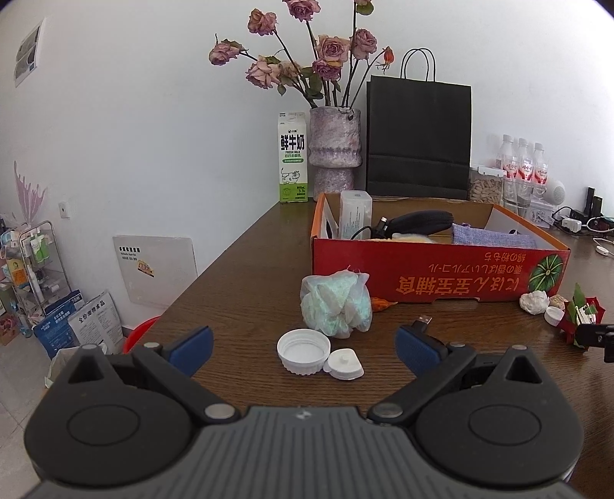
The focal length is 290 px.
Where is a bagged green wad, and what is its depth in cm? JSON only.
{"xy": [336, 303], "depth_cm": 21.8}
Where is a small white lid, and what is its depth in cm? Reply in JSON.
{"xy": [344, 363], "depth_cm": 20.8}
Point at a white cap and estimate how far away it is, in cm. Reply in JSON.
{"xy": [304, 351], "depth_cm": 21.5}
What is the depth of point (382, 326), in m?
0.263
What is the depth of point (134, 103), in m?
0.787
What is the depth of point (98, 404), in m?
0.049
